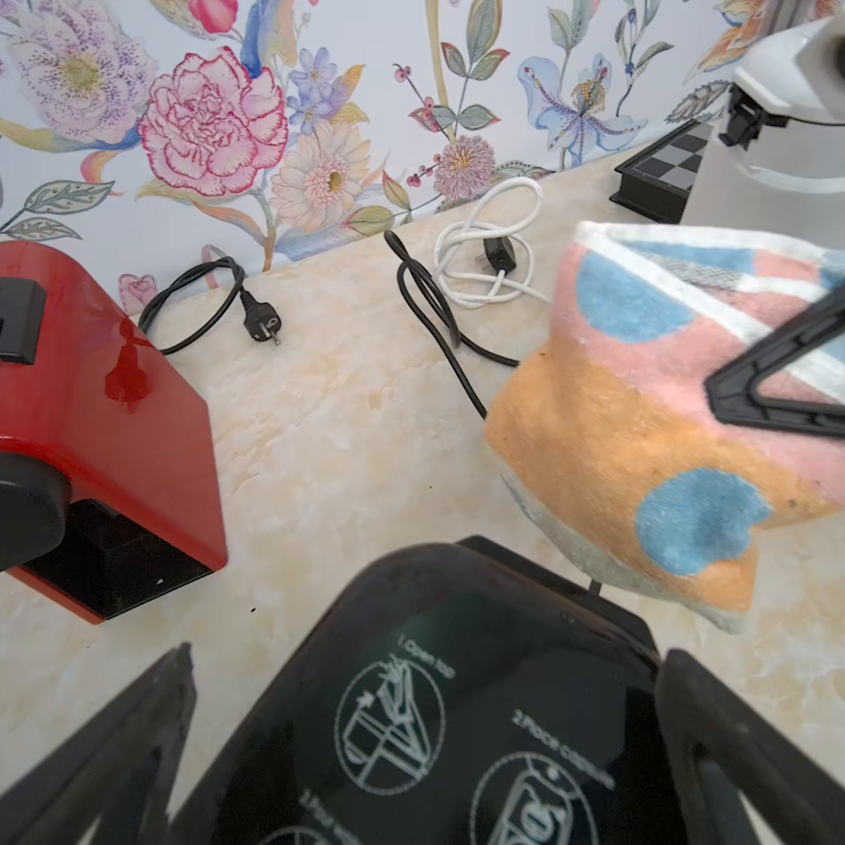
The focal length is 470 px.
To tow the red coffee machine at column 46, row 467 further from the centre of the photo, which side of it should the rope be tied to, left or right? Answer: left
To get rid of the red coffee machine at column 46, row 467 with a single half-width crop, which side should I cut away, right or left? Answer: left
